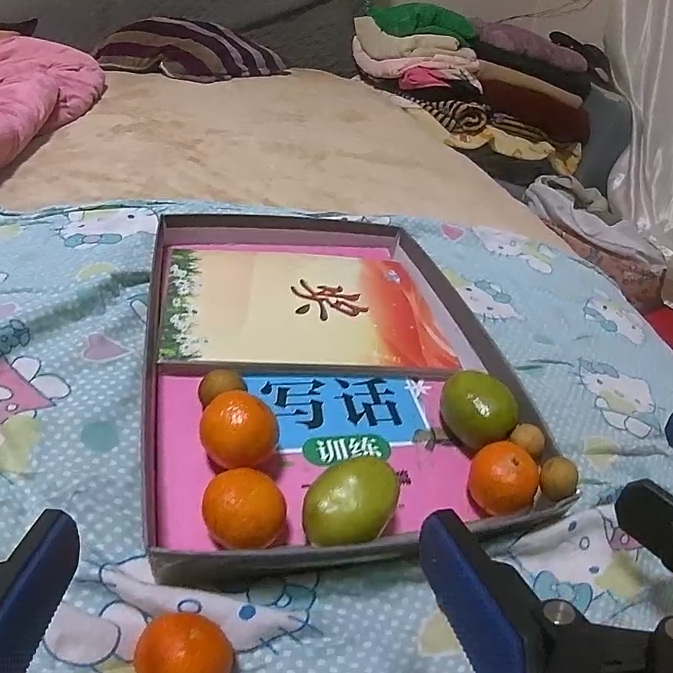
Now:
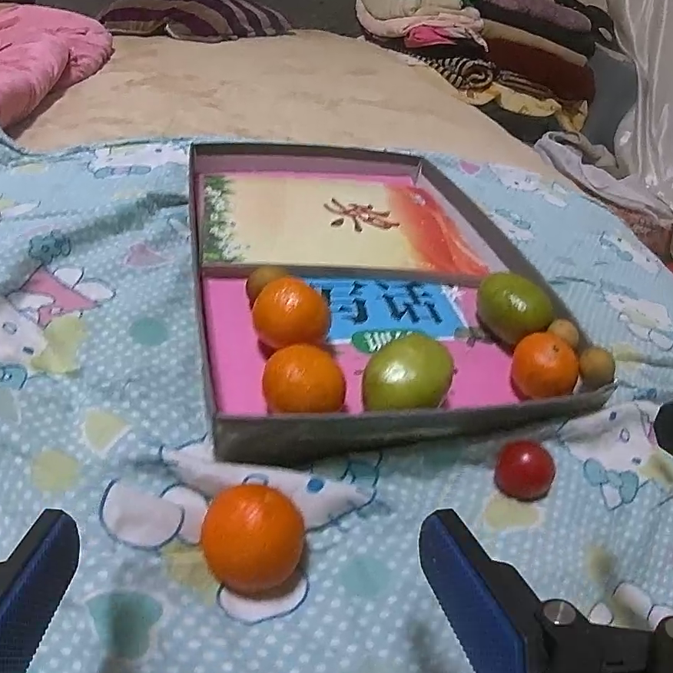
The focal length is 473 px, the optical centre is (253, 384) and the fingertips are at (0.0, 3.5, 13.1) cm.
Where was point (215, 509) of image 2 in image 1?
[148, 633]
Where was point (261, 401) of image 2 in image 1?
[201, 523]
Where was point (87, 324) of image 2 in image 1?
[41, 425]
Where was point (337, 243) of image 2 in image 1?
[300, 335]
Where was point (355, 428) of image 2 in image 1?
[291, 558]
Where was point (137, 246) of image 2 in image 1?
[96, 337]
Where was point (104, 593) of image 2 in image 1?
out of view
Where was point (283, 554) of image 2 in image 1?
out of view
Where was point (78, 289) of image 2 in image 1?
[35, 383]
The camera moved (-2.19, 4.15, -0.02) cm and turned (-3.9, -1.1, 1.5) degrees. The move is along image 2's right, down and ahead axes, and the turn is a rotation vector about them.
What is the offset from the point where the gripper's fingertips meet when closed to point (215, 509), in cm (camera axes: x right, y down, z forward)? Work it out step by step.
In image 1: (148, 633)
Lens distortion: too large to triangulate
Estimated depth ~ 16.2 cm
Right of the camera = (x - centre x) * depth / focal length = (215 - 253) * 16.2 / 473 = -1.3 cm
Down from the camera = (y - centre y) * depth / focal length = (509 - 384) * 16.2 / 473 = 4.3 cm
Offset = (right, down, depth) - fingertips = (-1.3, 4.3, 16.2) - (0.0, 3.5, 13.1) = (-1.3, 0.8, 3.1) cm
Between the fingers? no
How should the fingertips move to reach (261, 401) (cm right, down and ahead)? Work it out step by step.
In image 1: (201, 523)
Lens distortion: small
Without the rotation = (201, 523) rotated by (3.9, 1.1, -1.5) degrees = (214, 490)
Shift in y = 490 - 401 = 89 px
Pixels from centre = 490 - 384 = 106 px
Depth = (focal length * move down - pixels from centre * move ahead) / shift = (473 * 4.15 - 106 * (-0.02)) / 89 = (1962.95 - (-2.12)) / 89 = 1965.07 / 89 = 22.1 cm
Right of the camera = (x - centre x) * depth / focal length = (261 - 253) * 22.1 / 473 = 0.4 cm
Down from the camera = (y - centre y) * depth / focal length = (401 - 384) * 22.1 / 473 = 0.8 cm
Offset = (right, down, depth) - fingertips = (0.4, 0.8, 22.1) - (0.0, 3.5, 13.1) = (0.4, -2.7, 9.0) cm
Between the fingers? no
